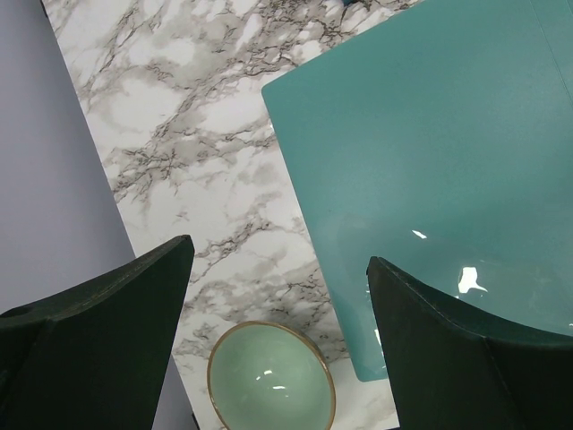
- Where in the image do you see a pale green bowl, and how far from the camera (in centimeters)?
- (269, 381), 34.4 centimeters
